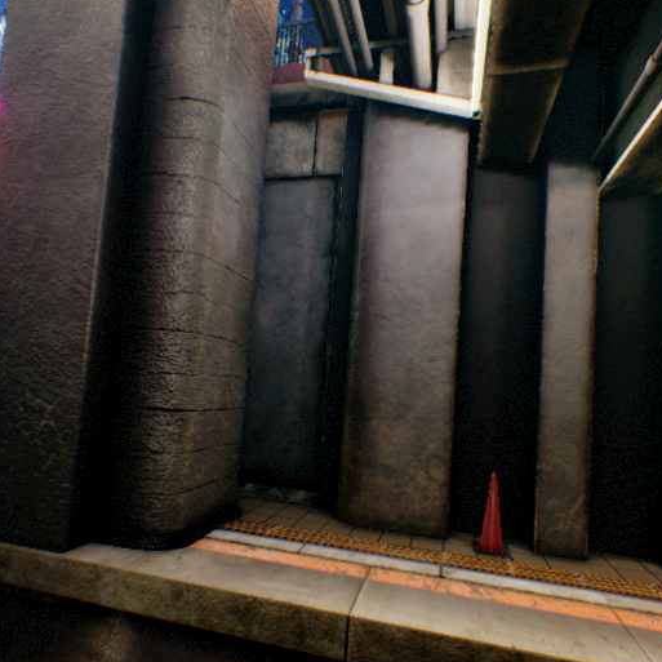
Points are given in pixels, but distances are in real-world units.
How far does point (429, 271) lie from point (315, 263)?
6.57 feet

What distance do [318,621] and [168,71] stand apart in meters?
5.40

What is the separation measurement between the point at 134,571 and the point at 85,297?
8.17 ft

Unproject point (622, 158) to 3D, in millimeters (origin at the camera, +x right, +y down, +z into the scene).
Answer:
(2980, -1749, 4231)

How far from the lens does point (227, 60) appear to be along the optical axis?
475 centimetres

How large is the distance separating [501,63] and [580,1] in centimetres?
70

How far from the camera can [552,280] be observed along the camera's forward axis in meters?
4.62

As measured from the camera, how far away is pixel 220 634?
319cm

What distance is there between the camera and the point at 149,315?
4.26m

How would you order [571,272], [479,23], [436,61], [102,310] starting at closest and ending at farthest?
[479,23] < [102,310] < [571,272] < [436,61]

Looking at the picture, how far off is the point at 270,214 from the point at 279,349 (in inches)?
84.5

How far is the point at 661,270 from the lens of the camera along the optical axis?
466 centimetres

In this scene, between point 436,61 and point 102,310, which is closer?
point 102,310

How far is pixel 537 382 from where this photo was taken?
4.56 metres

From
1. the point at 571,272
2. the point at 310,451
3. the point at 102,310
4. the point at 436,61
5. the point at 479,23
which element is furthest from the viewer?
the point at 310,451

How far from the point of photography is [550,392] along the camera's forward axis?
4442 mm

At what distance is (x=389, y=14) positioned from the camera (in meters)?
4.75

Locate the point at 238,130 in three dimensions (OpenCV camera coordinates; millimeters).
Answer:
(-1049, -2269, 4977)

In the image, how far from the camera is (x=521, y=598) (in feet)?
10.6

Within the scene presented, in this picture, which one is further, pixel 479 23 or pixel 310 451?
pixel 310 451

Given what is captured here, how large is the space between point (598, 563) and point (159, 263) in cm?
548

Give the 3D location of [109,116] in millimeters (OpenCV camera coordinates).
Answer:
(-2130, -2047, 4262)

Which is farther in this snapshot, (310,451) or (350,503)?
(310,451)
